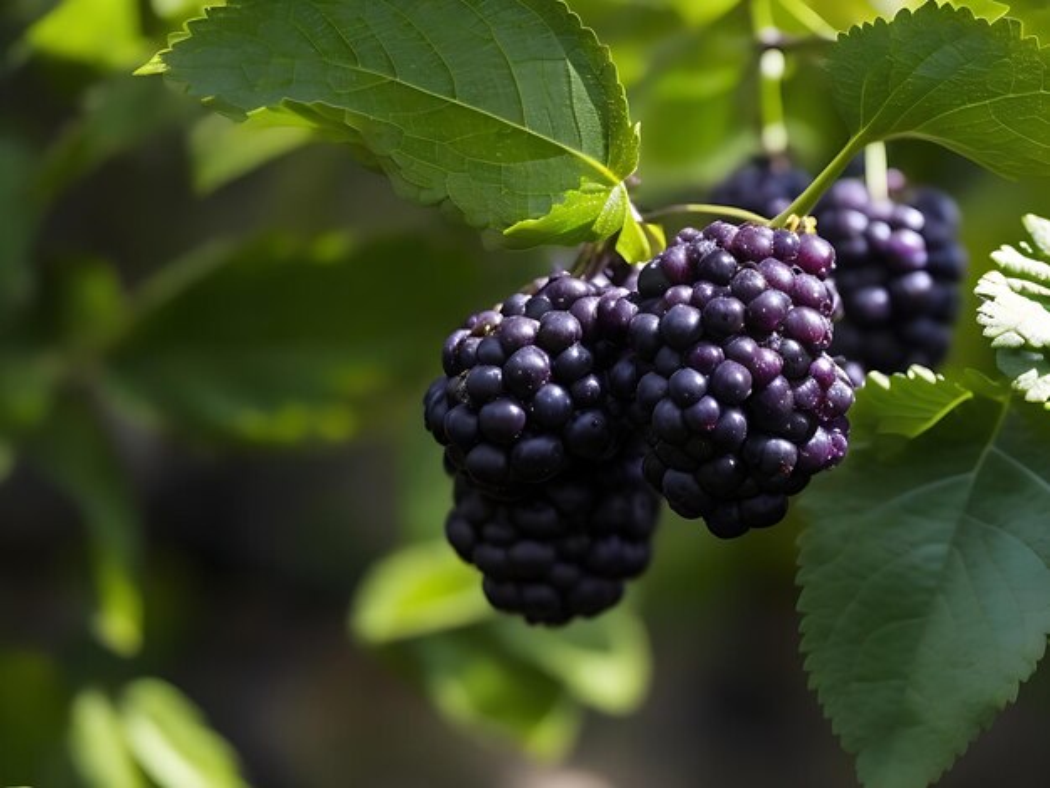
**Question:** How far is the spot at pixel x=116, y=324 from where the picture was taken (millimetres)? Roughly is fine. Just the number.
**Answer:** 268

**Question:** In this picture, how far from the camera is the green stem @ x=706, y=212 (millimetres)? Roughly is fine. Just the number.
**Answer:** 191

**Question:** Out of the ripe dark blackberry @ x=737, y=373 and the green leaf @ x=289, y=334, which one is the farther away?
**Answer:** green leaf

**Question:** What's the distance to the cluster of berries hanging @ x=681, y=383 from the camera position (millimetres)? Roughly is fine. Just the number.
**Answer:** 169

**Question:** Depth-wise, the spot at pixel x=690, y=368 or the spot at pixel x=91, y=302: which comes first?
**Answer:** spot at pixel x=690, y=368

